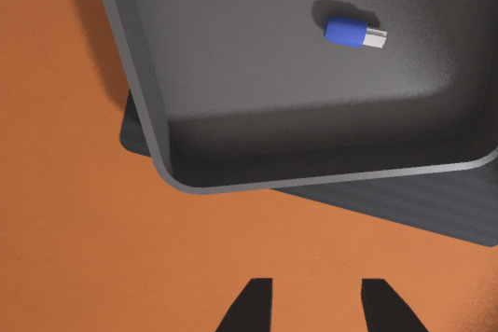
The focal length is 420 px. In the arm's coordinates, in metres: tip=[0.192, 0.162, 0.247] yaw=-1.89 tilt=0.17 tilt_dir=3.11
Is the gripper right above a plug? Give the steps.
Plug: pixel (353, 33)
Spot straight below the gripper: (290, 67)
Error right in the picture ≈ 0.043 m
Error up in the picture ≈ 0.030 m
Picture right, in the arm's axes = (cos(yaw), sin(yaw)) = (cos(-1.89), sin(-1.89)) = (-0.314, -0.949)
Picture up, in the arm's axes = (-sin(yaw), cos(yaw)) = (0.949, -0.314)
Move = error right * picture right + error up * picture up = 0.043 * (-0.314, -0.949) + 0.030 * (0.949, -0.314) = (0.015, -0.050) m
Goal = tip + move = (0.192, 0.162) + (0.015, -0.050) = (0.207, 0.112) m
Distance to move = sqrt(0.015^2 + (-0.050)^2) = 0.052 m
Lined up (within 0.02 m)? 0.052 >= 0.02, so no
